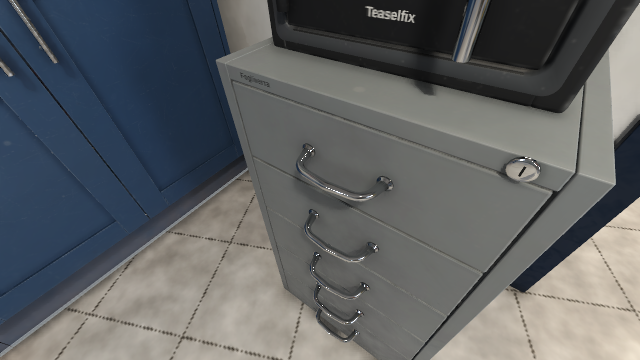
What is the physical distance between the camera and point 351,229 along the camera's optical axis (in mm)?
408

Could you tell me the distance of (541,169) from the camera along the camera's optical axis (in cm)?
19.9

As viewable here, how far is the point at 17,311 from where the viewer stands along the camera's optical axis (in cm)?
68.9

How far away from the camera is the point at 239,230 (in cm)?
103.3

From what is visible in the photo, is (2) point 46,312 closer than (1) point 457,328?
No

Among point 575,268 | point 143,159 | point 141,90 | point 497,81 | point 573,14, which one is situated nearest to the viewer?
point 573,14

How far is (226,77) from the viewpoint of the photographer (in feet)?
1.210

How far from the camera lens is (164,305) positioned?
840 millimetres

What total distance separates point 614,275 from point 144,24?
1563mm

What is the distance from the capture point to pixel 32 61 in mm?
538

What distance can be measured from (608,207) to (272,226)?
2.330 feet

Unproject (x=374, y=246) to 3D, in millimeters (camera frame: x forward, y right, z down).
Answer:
(391, 80, 97)

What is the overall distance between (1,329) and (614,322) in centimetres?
171.0

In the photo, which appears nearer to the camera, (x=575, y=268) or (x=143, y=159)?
(x=143, y=159)

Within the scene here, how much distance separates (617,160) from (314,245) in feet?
1.949

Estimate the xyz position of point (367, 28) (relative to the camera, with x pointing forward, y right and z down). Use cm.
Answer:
(29.2, 5.2, -16.6)

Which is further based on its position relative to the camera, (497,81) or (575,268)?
(575,268)

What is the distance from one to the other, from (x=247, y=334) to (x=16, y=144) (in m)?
0.712

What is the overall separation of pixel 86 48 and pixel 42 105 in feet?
0.511

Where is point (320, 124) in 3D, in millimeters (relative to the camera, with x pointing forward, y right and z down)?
(312, 1, -65)

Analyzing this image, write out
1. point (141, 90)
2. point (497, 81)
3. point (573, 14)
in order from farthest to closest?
1. point (141, 90)
2. point (497, 81)
3. point (573, 14)

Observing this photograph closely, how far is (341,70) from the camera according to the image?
0.322 meters

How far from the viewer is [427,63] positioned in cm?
27.4
